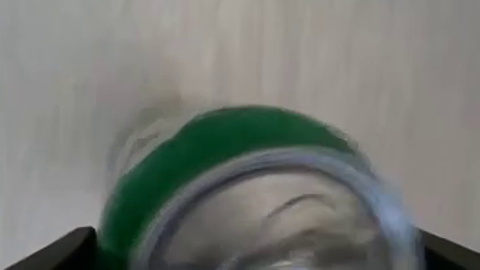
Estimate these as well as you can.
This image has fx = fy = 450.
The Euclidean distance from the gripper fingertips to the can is 0.034 m.
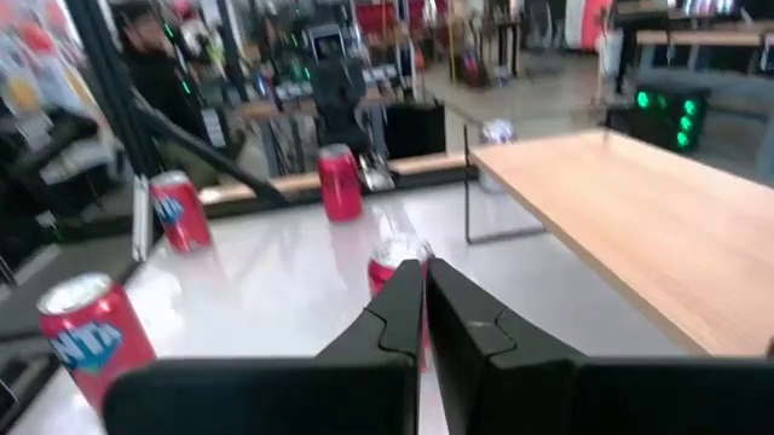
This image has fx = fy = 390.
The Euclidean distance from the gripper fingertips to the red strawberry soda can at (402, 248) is 0.245 m.
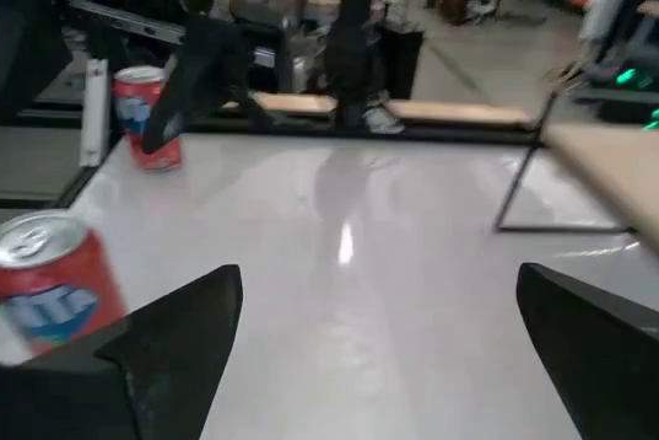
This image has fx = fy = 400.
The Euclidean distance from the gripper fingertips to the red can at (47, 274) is 0.224 m.
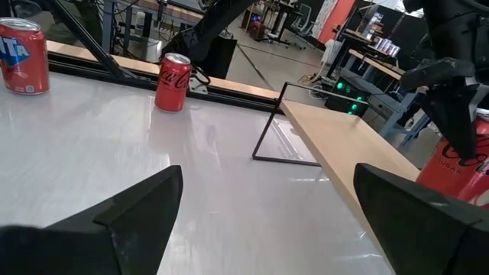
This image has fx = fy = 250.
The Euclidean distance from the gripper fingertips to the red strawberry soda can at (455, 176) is 0.294 m.
